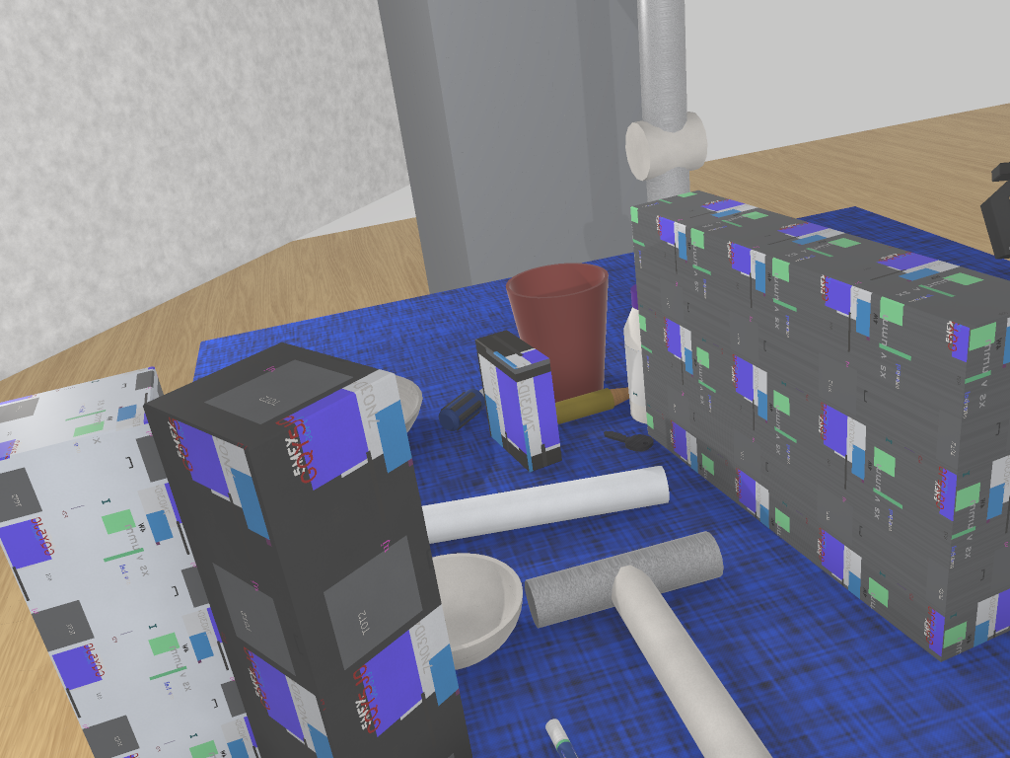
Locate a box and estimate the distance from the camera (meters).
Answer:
(838, 403), 0.462 meters

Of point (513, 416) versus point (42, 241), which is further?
point (42, 241)

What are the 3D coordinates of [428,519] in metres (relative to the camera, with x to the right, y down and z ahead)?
(-0.049, 0.090, 0.581)

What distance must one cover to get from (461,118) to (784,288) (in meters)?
1.249

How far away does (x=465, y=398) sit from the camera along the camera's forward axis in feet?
2.431

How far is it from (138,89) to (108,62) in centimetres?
17.5

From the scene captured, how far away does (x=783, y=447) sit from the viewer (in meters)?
0.520

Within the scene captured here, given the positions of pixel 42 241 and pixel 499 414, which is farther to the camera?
pixel 42 241

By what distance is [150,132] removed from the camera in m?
4.064

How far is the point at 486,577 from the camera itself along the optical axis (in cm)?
52.3

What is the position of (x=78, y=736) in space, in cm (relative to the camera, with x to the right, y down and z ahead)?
(-80.8, 67.7, 171.2)

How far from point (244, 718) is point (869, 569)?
324 millimetres

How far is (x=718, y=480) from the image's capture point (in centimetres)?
60.3

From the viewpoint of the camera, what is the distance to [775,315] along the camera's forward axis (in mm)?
493

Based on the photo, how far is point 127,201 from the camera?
3990 millimetres

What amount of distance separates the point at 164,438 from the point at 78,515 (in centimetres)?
5.3

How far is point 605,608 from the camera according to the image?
0.507 m

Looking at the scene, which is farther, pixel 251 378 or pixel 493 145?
pixel 493 145
